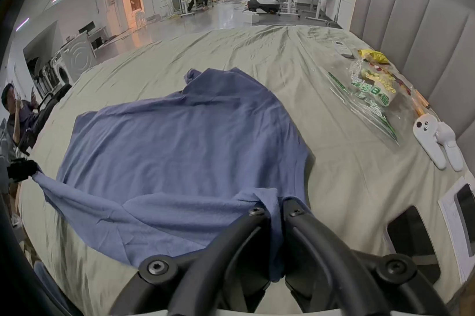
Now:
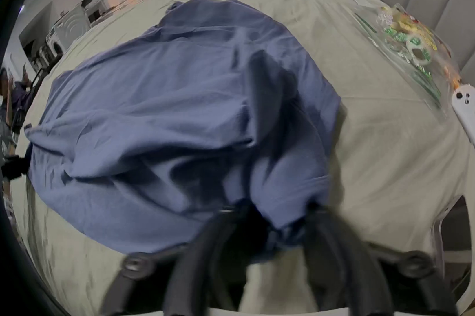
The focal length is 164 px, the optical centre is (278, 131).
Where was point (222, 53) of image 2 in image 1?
[233, 121]
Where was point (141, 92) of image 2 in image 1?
[181, 147]
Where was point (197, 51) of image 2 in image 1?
[217, 119]
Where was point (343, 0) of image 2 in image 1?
[323, 51]
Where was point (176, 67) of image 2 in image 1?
[205, 131]
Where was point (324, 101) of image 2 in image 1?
[299, 155]
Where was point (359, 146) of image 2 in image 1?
[322, 179]
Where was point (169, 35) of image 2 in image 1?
[192, 102]
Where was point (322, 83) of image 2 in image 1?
[298, 142]
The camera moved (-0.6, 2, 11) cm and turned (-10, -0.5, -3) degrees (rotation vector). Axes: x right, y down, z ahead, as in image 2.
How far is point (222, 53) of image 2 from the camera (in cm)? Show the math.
In image 1: (233, 121)
Lens distortion: too large to triangulate
Depth ≈ 17.1 cm
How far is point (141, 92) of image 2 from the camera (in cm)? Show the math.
In image 1: (181, 147)
Lens distortion: too large to triangulate
Depth ≈ 14.1 cm
